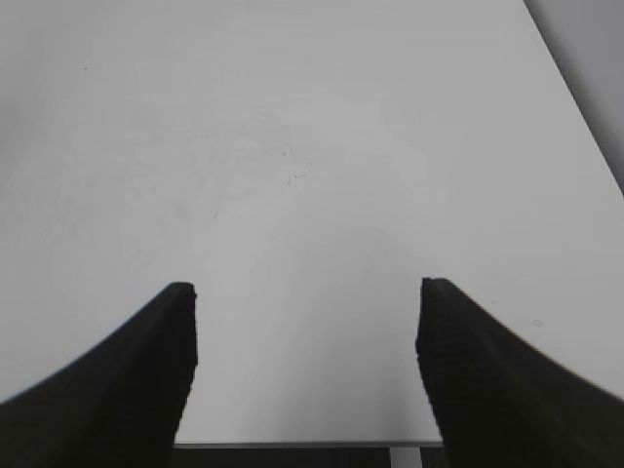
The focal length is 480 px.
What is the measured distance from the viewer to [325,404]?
33.5 cm

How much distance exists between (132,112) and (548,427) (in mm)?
522

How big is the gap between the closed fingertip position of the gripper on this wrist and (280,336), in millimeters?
253

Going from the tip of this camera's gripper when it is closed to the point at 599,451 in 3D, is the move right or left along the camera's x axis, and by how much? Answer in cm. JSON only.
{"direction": "right", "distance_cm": 3.5}

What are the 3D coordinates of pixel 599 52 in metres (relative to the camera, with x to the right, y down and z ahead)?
(0.323, -0.186, 0.547)

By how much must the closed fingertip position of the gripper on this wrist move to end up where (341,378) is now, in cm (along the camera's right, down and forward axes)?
(2.1, 9.2, 22.4)

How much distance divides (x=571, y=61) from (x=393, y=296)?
1.307 feet

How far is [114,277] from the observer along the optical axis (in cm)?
39.5

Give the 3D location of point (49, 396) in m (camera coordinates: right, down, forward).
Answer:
(-0.039, 0.027, 0.072)

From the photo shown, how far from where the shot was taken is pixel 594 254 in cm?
40.7

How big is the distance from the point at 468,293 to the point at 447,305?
0.302 metres

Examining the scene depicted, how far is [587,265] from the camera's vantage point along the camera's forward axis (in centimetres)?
40.0

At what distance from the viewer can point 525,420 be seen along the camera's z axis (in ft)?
0.225

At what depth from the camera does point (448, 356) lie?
101 mm

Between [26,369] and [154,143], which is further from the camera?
[154,143]

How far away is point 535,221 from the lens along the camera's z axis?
42.7 cm

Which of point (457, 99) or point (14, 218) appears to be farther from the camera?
point (457, 99)

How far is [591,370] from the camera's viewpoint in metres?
0.349

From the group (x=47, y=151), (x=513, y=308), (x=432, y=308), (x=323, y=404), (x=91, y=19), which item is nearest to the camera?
(x=432, y=308)

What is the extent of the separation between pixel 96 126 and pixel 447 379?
0.491 m

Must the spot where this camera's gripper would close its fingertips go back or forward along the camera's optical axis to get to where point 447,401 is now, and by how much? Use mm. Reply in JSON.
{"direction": "back", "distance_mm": 18}

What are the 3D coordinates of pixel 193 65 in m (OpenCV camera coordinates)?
(-0.141, -0.175, 0.561)

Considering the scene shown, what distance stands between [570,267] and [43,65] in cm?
59.3

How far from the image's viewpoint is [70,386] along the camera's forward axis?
0.075 meters

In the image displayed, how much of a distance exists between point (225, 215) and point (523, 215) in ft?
0.877

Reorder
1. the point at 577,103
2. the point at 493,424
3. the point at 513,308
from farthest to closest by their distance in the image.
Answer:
the point at 577,103 > the point at 513,308 > the point at 493,424

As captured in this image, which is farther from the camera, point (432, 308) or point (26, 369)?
point (26, 369)
